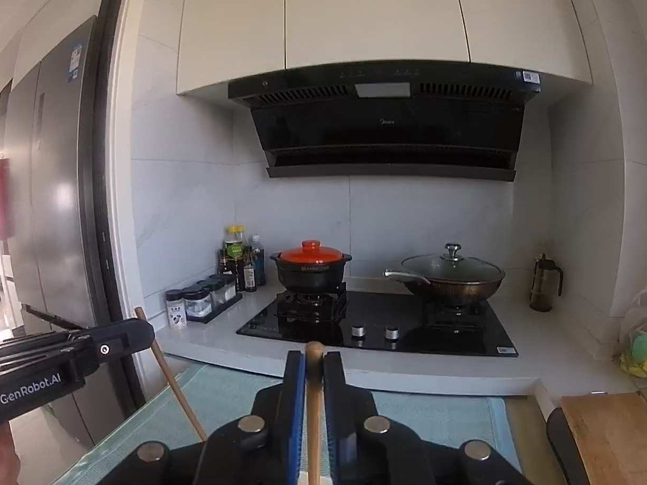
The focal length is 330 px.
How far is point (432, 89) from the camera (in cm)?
75.8
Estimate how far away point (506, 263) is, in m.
1.051
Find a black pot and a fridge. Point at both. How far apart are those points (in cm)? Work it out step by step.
Black pot: at (306, 278), depth ~ 93.4 cm
Fridge: at (59, 264), depth ~ 86.6 cm
Gap across the image ~ 84.8 cm
Depth gap = 93.4 - 86.6 = 6.8 cm
Distance = sqrt(gap across the image**2 + depth gap**2) = sqrt(84.8**2 + 6.8**2) = 85.1 cm
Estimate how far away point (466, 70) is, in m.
0.637
